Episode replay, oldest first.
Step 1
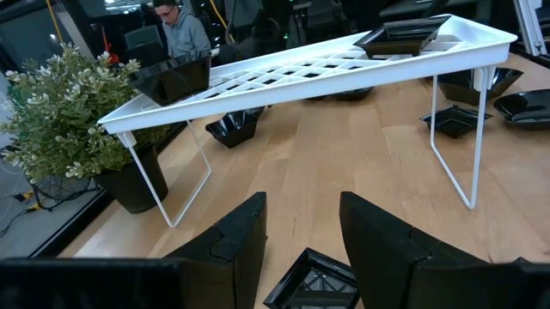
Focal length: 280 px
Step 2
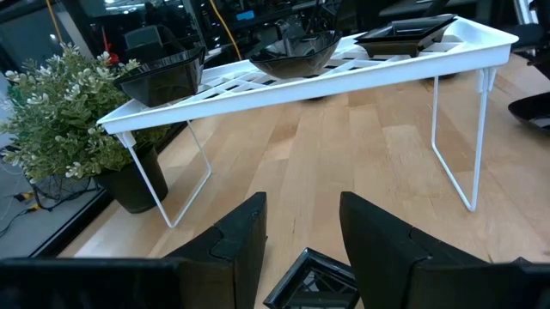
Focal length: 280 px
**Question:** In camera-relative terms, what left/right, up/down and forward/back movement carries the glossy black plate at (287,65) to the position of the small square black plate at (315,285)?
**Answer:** right by 23 mm, then down by 181 mm, then back by 3 mm

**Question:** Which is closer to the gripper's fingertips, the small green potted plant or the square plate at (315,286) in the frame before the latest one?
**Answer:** the square plate

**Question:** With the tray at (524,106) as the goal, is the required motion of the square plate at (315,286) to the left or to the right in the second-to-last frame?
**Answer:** right

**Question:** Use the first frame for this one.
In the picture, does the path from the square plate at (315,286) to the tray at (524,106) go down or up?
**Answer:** up

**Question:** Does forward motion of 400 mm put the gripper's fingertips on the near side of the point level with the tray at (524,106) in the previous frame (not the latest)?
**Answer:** nope

